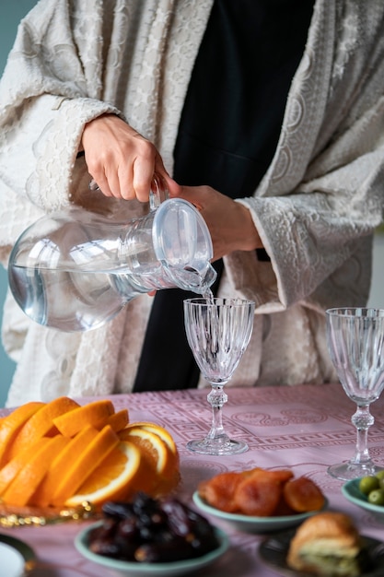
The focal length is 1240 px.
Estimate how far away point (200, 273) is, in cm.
134.8
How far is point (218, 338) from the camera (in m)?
1.399
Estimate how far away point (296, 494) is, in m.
1.107
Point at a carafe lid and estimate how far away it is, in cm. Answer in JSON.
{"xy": [183, 244], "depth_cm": 134.5}
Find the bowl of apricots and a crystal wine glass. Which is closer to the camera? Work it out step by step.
Bowl of apricots: at (260, 499), depth ≈ 109.8 cm
Crystal wine glass: at (217, 359), depth ≈ 140.4 cm
Compare the depths: 109.8 < 140.4
Closer to the camera: bowl of apricots
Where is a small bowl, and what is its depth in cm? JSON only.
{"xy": [150, 567], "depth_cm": 98.8}
